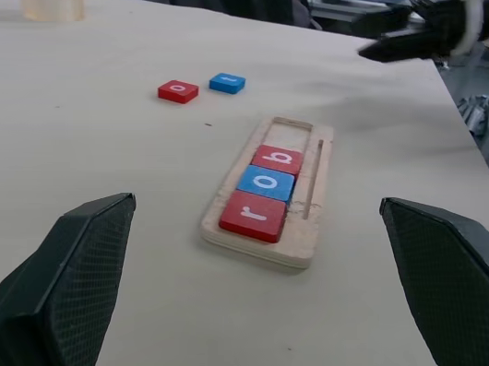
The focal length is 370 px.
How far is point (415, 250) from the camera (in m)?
0.09
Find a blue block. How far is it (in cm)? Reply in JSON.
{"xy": [258, 181], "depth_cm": 23.5}
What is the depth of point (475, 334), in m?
0.07
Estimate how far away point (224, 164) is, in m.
0.28
